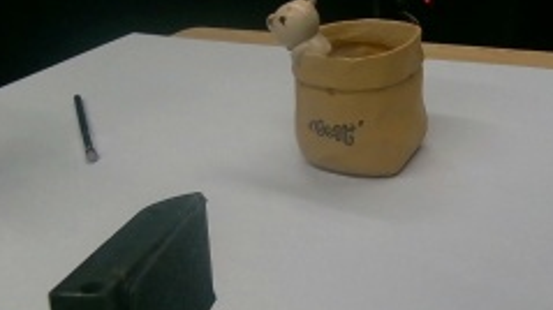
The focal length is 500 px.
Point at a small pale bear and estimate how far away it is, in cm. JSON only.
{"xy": [295, 21], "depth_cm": 27.4}
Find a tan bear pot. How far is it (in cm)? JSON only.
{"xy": [359, 126], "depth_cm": 28.8}
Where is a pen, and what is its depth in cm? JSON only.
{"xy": [77, 98], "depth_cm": 47.7}
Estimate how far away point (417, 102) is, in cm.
30.0
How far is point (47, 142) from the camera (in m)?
0.42
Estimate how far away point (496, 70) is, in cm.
42.7
